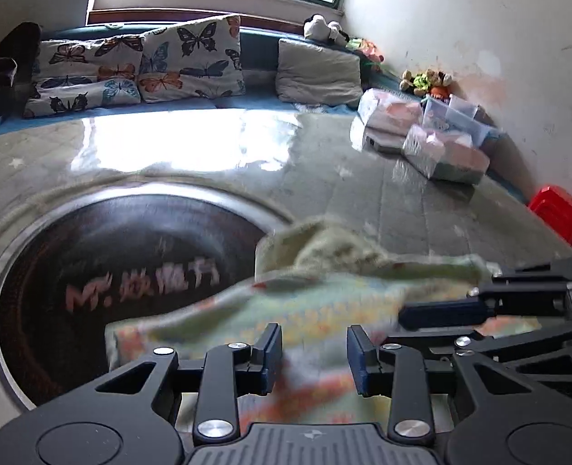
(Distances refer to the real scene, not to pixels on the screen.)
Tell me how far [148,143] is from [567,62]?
1937 millimetres

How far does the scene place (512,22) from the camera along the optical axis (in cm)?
133.1

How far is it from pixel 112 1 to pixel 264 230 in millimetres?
2533

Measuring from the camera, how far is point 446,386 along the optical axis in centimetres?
8.8

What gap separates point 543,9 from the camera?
1133 mm

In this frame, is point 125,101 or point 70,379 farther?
point 125,101

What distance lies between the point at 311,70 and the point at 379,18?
0.95 m

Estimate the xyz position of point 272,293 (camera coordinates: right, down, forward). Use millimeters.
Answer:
(-9, 37, 204)

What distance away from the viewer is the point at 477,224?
1.272 feet

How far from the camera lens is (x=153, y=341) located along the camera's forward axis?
165mm

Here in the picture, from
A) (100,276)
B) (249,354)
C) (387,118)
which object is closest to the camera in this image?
(249,354)

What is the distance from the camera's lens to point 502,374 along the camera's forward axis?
7.3cm

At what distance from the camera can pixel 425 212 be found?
14.93 inches

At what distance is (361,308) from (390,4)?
2739 mm

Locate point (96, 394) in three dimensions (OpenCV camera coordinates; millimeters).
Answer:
(-46, 37, 64)

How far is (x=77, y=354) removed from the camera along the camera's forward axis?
0.16 m

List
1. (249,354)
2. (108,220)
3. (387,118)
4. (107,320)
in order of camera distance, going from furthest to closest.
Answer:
(387,118), (108,220), (107,320), (249,354)

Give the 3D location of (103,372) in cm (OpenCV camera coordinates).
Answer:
(-10.5, 7.7, 15.9)

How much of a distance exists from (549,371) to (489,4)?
2252 millimetres

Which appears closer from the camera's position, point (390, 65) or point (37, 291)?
point (37, 291)

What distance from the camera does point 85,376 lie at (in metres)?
0.15

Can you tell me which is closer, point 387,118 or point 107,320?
point 107,320

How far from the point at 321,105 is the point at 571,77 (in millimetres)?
1449
